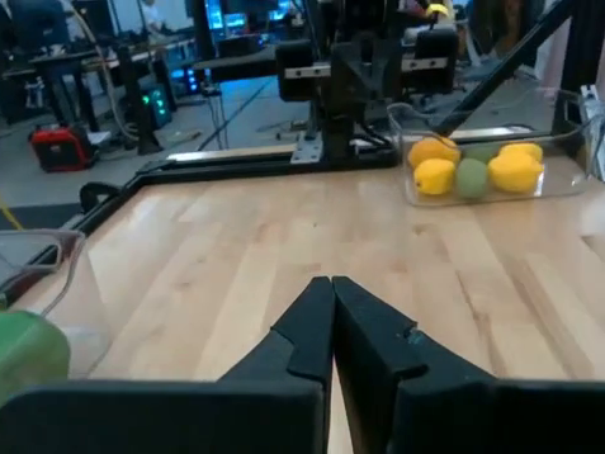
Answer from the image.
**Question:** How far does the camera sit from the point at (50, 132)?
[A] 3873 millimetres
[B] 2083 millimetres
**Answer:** [A] 3873 millimetres

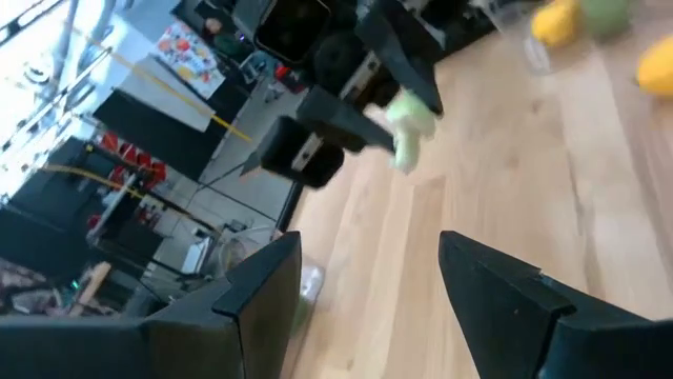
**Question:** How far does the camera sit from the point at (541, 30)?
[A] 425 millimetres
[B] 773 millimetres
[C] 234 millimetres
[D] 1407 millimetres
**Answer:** [A] 425 millimetres

